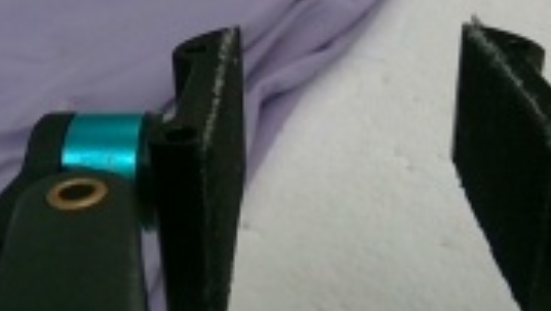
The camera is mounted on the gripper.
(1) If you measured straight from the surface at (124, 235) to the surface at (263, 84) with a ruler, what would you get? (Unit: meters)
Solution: 0.138
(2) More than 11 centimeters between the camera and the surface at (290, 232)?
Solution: Yes.
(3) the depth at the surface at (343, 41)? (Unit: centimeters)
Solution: 21.9
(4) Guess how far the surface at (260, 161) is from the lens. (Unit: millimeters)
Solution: 197
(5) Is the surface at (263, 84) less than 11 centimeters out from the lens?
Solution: No.
